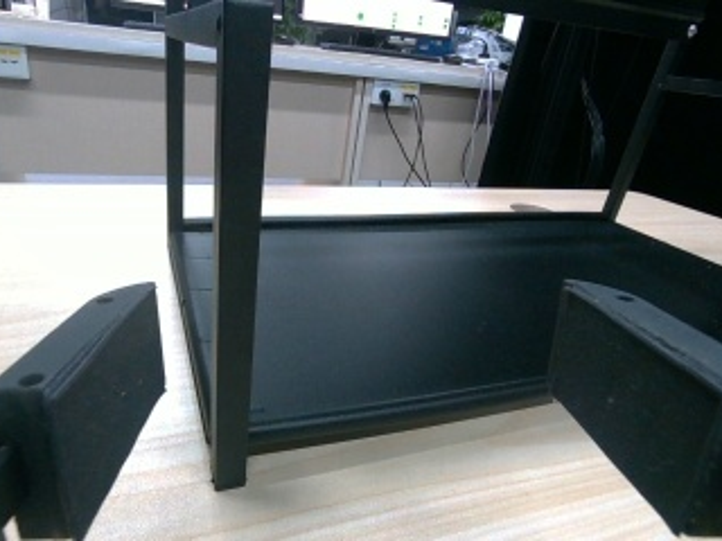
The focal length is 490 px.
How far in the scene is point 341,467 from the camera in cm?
15.8

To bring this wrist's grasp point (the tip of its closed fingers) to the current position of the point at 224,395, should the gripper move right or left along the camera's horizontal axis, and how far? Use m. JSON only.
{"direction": "left", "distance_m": 0.035}

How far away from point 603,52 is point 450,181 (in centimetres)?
58.0

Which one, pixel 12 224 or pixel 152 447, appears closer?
pixel 152 447

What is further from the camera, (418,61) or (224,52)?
(418,61)

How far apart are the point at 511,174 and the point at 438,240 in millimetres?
1231

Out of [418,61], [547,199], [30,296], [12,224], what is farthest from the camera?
[418,61]

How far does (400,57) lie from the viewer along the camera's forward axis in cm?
163.0

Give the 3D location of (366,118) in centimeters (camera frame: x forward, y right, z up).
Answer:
(150.4, 1.4, 46.5)

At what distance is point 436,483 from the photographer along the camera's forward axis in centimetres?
15.8

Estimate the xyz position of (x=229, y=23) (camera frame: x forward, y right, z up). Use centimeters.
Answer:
(8.6, -2.4, 4.4)

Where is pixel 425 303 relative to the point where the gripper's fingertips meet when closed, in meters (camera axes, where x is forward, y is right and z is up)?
(0.129, 0.031, -0.008)

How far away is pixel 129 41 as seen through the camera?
3.742ft

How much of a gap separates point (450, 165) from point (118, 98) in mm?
1036

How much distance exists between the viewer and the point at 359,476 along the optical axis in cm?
15.5

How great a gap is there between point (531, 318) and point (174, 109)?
0.708ft

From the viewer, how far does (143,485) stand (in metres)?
0.139

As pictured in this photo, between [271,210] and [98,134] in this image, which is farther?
[98,134]

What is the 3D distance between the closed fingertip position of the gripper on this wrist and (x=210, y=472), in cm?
7.8

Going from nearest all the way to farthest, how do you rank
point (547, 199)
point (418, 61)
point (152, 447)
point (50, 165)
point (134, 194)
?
point (152, 447), point (134, 194), point (547, 199), point (50, 165), point (418, 61)

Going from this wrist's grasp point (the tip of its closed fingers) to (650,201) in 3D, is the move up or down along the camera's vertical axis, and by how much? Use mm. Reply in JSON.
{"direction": "up", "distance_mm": 83}

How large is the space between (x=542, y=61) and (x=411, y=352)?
1329mm

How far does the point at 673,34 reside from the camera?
343 millimetres

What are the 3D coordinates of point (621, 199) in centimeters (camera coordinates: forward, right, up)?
(41.1, 20.8, 5.7)

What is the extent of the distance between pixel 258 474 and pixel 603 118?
1407 mm

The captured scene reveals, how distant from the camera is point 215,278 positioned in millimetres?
112

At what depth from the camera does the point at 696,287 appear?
317 mm
